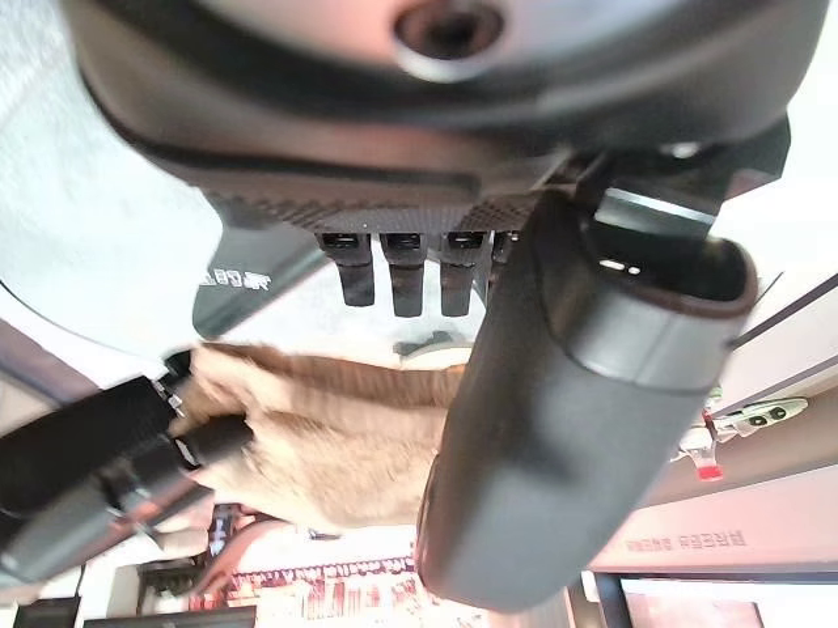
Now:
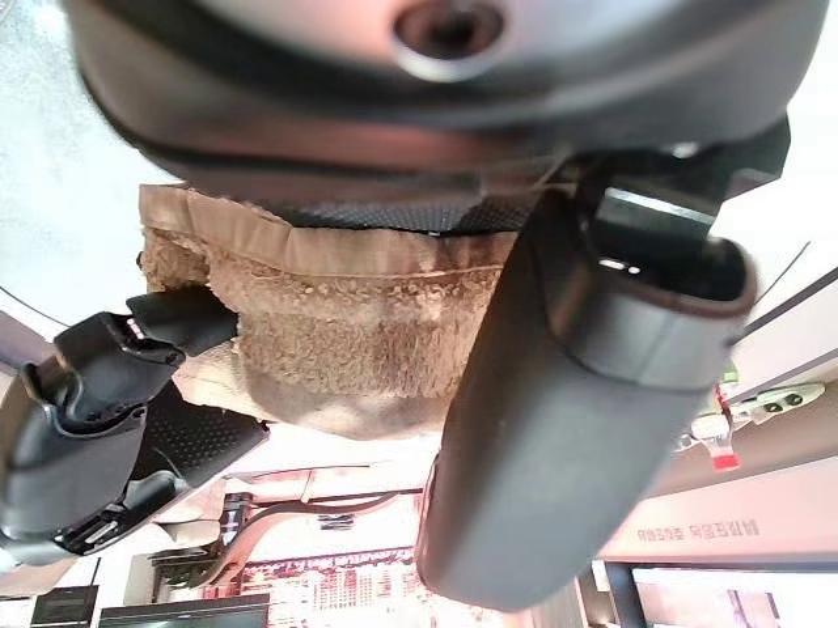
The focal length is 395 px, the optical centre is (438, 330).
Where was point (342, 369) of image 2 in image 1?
moved
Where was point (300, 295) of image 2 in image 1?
moved
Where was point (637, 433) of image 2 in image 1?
on the gripper
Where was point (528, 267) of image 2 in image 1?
on the gripper
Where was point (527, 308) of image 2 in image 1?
on the gripper
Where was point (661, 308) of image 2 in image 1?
on the gripper
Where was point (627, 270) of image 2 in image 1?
on the gripper
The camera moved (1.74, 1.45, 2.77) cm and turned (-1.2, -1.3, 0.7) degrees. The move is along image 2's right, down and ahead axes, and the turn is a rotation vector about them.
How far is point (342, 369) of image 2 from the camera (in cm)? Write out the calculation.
Same point in image 1: it moved, so can't triangulate
Estimated depth ≈ 13.2 cm
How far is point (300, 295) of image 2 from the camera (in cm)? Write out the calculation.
Same point in image 1: it moved, so can't triangulate
Estimated depth ≈ 12.4 cm
